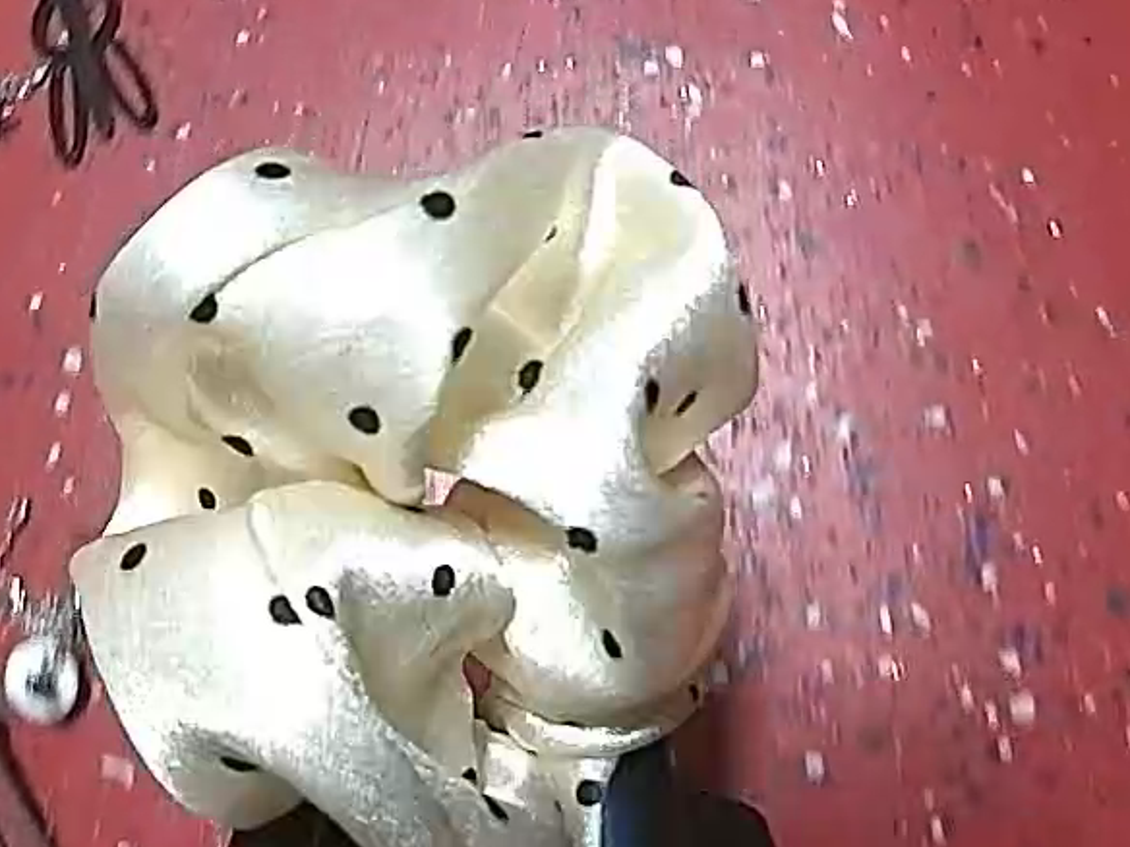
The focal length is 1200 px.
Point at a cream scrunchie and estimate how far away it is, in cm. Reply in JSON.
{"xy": [409, 557], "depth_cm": 9.3}
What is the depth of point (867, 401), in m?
0.179
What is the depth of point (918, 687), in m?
0.166
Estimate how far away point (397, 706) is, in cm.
9.3
